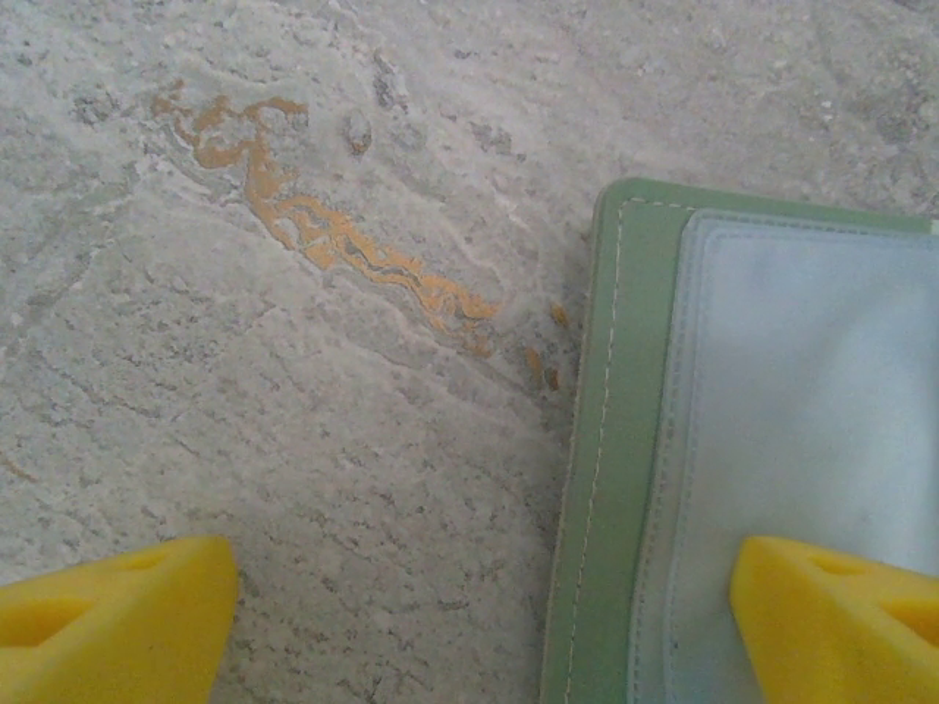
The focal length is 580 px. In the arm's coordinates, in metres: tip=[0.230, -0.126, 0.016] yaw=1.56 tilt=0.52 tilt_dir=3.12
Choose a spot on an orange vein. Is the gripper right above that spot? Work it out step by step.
Orange vein: at (322, 233)
Going straight down, the gripper lands at: (484, 560)
Error right in the picture ≈ -0.029 m
Error up in the picture ≈ 0.057 m
Picture right, in the arm's axes = (cos(yaw), sin(yaw)) = (cos(1.56), sin(1.56)) = (0.011, 1.000)
Picture up, in the arm's axes = (-sin(yaw), cos(yaw)) = (-1.000, 0.011)
Move = error right × picture right + error up × picture up = -0.029 × (0.011, 1.000) + 0.057 × (-1.000, 0.011) = (-0.057, -0.028) m
Target = tip + move = (0.230, -0.126) + (-0.057, -0.028) = (0.173, -0.154) m
Length of the move = √((-0.057)² + (-0.028)²) = 0.064 m
Lined up (within 0.02 m)? 0.064 ≥ 0.02, so no
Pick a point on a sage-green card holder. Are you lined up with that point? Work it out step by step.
Sage-green card holder: at (611, 442)
Going straight down, the gripper lands at: (484, 560)
Error right in the picture ≈ 0.020 m
Error up in the picture ≈ 0.021 m
Picture right, in the arm's axes = (cos(yaw), sin(yaw)) = (cos(1.56), sin(1.56)) = (0.011, 1.000)
Picture up, in the arm's axes = (-sin(yaw), cos(yaw)) = (-1.000, 0.011)
Move = error right × picture right + error up × picture up = 0.020 × (0.011, 1.000) + 0.021 × (-1.000, 0.011) = (-0.021, 0.020) m
Target = tip + move = (0.230, -0.126) + (-0.021, 0.020) = (0.209, -0.106) m
Length of the move = √((-0.021)² + 0.020²) = 0.029 m
Lined up (within 0.02 m)? 0.029 ≥ 0.02, so no
